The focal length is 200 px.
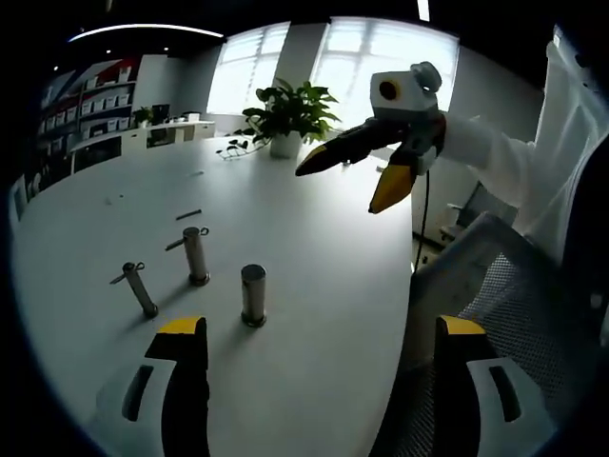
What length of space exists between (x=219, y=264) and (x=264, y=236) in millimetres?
92

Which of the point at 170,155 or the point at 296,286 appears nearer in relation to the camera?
the point at 296,286

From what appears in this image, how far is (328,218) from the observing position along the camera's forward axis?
41.2 cm

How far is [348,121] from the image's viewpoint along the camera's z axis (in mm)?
2227

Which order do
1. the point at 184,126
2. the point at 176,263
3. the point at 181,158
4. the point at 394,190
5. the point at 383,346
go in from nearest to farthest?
1. the point at 394,190
2. the point at 383,346
3. the point at 176,263
4. the point at 181,158
5. the point at 184,126

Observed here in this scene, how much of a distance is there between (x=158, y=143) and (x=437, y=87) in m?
4.541

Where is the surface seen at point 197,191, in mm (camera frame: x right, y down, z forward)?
(-266, -90, 385)

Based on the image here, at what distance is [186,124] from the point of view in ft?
7.798

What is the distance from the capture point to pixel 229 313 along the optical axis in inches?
7.02

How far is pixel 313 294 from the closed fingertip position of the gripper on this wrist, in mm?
116

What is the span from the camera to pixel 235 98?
2832mm

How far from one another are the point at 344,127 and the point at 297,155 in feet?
5.847

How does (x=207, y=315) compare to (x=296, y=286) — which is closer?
(x=207, y=315)

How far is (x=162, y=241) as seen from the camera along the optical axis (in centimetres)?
23.2

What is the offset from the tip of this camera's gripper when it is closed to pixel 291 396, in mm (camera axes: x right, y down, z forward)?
(-24, 75, 8)

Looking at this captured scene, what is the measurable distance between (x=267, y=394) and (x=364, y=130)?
0.289 m

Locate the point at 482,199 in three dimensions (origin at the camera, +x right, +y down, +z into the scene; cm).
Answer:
(158.9, -31.6, 142.9)

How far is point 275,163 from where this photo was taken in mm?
722

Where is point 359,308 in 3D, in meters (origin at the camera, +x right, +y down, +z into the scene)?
(0.050, 0.091, 0.224)

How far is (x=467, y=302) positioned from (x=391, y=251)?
0.177 metres

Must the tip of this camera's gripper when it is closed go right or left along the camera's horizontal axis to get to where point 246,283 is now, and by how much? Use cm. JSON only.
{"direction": "left", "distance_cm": 5.7}

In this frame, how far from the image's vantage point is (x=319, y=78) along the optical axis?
212.3 cm

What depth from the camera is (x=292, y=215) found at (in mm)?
386

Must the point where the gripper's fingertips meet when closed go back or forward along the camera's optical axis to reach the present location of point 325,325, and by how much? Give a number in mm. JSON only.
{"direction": "forward", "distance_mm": 81}

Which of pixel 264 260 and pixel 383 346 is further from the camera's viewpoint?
pixel 264 260

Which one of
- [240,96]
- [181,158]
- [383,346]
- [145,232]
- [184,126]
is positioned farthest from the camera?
[240,96]

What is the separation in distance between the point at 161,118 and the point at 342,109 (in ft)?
9.902
